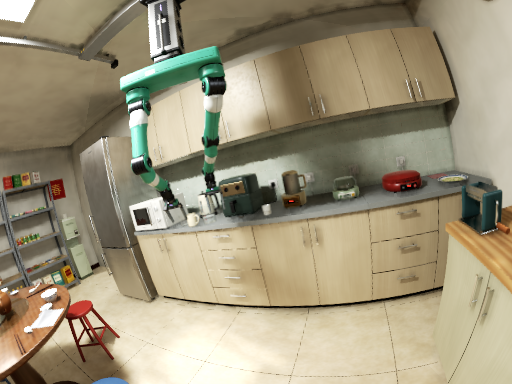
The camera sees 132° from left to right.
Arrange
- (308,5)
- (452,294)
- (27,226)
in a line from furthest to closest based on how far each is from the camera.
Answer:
(27,226), (308,5), (452,294)

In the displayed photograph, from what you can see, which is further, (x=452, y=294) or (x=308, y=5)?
(x=308, y=5)

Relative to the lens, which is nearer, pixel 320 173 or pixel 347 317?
pixel 347 317

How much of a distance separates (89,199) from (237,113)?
6.479ft

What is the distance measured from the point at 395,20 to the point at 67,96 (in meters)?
3.499

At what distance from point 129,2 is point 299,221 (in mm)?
1886

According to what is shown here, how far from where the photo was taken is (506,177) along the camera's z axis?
73.8 centimetres

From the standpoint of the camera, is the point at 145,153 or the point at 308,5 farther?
the point at 308,5

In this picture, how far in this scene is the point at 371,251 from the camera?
132.1cm

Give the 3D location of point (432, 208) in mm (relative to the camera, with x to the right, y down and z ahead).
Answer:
(1131, 106, 1112)

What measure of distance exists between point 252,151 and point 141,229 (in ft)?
4.330

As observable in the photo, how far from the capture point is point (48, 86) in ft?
4.438

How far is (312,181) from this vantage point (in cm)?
191.8

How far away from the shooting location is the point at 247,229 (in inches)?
61.97

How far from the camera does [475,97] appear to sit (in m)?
0.894

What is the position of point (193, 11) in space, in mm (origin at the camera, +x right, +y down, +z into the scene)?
(-486, -1404, 1286)

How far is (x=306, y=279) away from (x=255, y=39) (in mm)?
2183

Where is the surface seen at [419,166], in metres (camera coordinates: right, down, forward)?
(1.423, -0.222, 1.568)

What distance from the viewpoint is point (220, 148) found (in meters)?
2.104

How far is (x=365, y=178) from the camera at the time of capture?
1.762 metres

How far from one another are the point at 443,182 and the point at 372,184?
0.645 metres

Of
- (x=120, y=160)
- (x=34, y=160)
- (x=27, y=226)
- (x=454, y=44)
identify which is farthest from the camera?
(x=34, y=160)

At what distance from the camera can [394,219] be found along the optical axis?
3.993 feet
